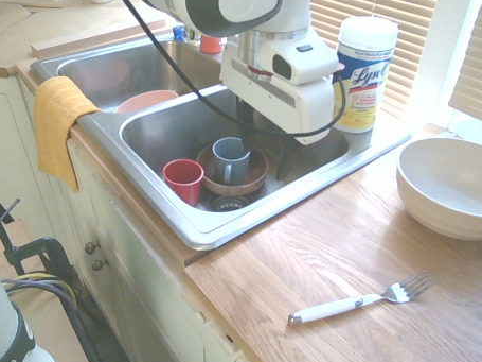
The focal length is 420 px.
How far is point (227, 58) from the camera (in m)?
0.598
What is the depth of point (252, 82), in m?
0.561
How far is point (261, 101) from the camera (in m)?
0.557
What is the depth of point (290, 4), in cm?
45.3
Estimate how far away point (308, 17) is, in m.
0.477
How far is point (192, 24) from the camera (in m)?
0.420
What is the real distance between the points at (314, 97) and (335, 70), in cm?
4.1
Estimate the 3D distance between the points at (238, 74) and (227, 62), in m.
0.031
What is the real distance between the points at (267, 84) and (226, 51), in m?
0.096
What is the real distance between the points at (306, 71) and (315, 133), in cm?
7.8
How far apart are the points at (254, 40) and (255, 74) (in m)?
0.074
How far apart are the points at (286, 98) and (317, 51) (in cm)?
6.8
